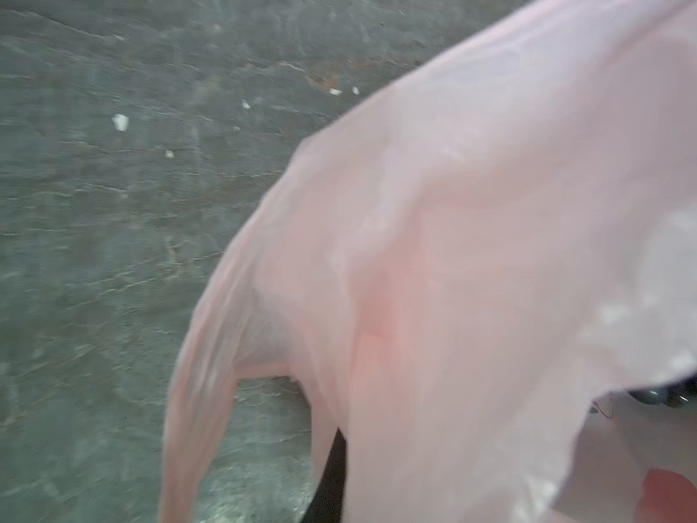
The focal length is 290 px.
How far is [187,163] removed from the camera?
17.8 centimetres

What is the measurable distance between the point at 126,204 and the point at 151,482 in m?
0.132

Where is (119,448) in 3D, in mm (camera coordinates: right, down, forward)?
(-106, 81, 147)

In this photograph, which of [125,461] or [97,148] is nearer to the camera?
[125,461]

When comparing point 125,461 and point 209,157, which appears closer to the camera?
point 125,461

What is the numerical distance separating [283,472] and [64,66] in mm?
252

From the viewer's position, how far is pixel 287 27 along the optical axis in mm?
204

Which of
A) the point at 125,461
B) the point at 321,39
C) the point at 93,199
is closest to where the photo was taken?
the point at 125,461

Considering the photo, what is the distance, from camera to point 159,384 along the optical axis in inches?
6.05

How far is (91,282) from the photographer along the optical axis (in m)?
0.161

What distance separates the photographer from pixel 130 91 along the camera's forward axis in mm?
184

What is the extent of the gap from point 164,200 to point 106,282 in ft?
0.161

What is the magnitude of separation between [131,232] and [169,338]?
0.059 metres

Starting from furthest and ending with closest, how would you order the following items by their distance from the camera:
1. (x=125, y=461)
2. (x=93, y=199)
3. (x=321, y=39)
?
(x=321, y=39) > (x=93, y=199) > (x=125, y=461)

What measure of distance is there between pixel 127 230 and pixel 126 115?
0.068m

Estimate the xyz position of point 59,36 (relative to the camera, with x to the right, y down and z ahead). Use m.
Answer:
(-0.178, -0.130, 0.187)

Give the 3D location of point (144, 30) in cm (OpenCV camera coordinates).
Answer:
(-13.2, -14.1, 19.3)

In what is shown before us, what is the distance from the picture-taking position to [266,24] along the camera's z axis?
0.203 metres

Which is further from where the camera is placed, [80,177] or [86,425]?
[80,177]

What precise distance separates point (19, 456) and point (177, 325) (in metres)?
0.078

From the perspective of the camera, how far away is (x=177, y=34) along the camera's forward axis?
0.640ft

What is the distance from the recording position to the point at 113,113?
0.591ft

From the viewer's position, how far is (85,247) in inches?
6.45
